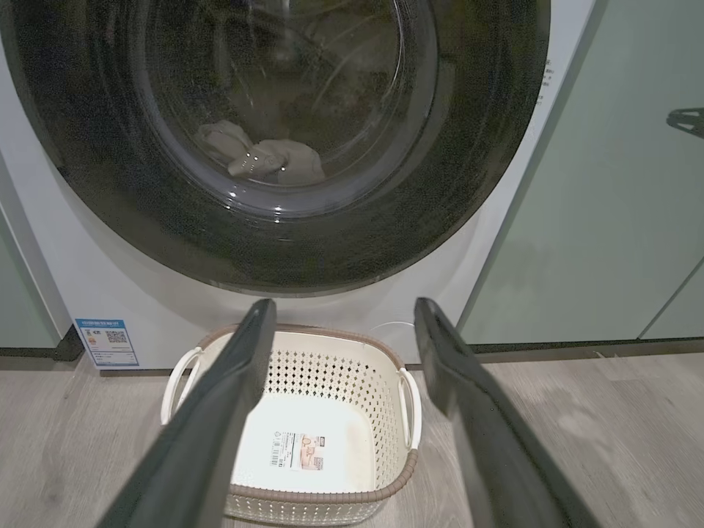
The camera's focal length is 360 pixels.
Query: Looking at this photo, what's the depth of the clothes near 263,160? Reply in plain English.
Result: Its depth is about 47.3 cm.
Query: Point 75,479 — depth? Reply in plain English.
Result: Estimated at 46.7 cm.
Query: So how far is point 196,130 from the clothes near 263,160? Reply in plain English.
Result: Approximately 9.1 cm.
